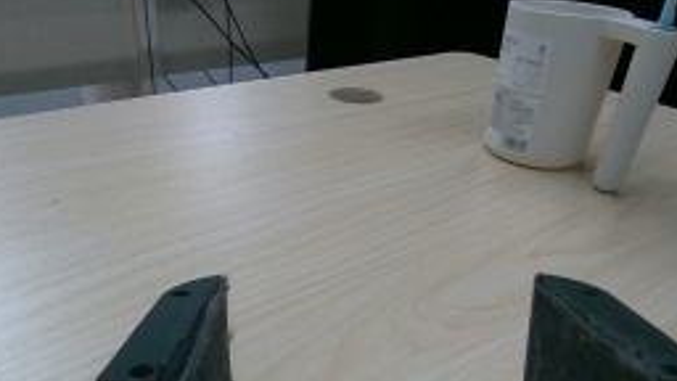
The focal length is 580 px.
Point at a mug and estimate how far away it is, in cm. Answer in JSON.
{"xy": [548, 80], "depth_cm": 35.3}
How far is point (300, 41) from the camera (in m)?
1.824
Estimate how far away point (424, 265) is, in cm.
27.6
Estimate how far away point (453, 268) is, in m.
0.276
